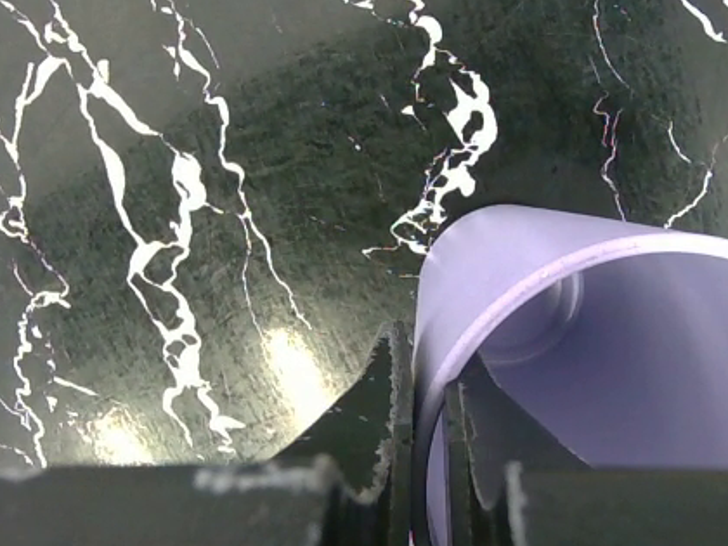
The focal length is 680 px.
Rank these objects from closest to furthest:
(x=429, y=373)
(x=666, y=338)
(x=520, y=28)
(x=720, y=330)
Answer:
(x=429, y=373) < (x=720, y=330) < (x=666, y=338) < (x=520, y=28)

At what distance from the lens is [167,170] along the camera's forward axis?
257 mm

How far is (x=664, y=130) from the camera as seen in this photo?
8.72 inches

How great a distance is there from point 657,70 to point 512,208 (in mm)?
68

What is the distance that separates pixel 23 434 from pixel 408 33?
0.221 metres

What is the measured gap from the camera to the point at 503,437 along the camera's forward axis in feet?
0.278

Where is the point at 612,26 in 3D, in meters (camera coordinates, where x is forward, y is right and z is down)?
(0.218, 0.083, -0.083)

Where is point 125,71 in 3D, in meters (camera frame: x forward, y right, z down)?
(0.252, -0.085, -0.072)

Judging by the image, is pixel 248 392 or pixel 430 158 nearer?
pixel 430 158

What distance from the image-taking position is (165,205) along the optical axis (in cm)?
26.0

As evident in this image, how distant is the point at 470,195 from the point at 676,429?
0.356 ft

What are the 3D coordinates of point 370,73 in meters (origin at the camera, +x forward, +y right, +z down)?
(0.236, 0.002, -0.069)

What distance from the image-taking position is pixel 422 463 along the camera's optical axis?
4.38 inches

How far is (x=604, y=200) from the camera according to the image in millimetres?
230

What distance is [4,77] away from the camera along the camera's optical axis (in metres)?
0.260

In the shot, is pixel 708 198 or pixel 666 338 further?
pixel 708 198

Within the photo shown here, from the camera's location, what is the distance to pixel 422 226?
9.61 inches

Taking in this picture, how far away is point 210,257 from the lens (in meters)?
0.261

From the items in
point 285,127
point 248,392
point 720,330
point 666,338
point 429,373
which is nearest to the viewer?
point 429,373

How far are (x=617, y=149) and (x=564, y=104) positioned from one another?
0.080 ft

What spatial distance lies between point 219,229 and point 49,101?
0.253ft

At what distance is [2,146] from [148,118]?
0.192 feet

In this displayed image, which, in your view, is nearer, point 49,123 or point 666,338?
point 666,338
